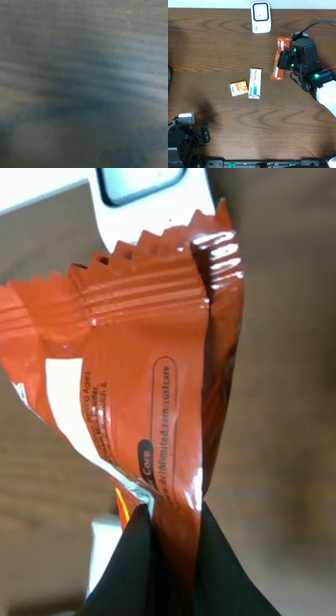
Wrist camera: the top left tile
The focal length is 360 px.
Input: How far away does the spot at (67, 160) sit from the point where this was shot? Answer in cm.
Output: Approximately 19.4 centimeters
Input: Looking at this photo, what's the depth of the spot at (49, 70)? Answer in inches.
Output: Approximately 8.4 inches
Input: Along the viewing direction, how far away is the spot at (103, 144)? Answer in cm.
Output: Approximately 20.0 centimeters
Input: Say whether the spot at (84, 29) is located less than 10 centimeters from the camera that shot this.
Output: No
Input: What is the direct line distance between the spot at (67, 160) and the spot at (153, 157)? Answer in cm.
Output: Approximately 4.8 centimeters
